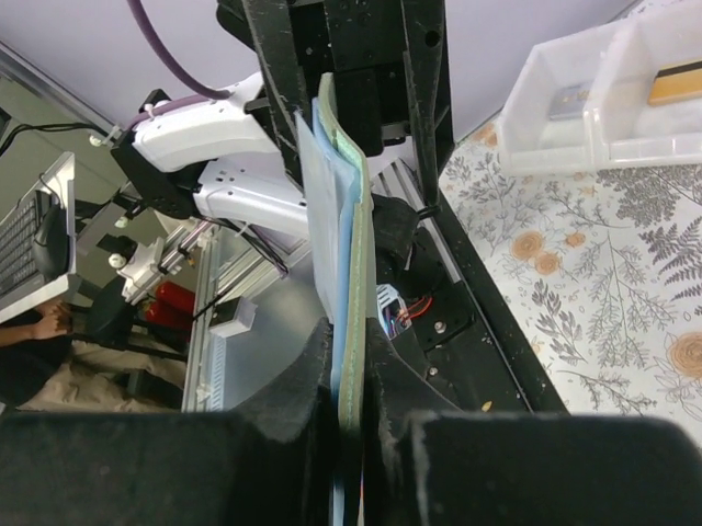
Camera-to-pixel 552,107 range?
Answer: 64.0 centimetres.
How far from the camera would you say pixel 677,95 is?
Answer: 52.3 centimetres.
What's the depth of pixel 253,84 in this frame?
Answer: 41.8 centimetres.
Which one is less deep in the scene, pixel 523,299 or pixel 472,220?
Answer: Pixel 523,299.
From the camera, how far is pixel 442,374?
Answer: 53.5 centimetres.
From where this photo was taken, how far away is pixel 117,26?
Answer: 66.0 centimetres.
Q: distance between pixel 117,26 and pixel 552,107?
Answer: 61.0 centimetres.
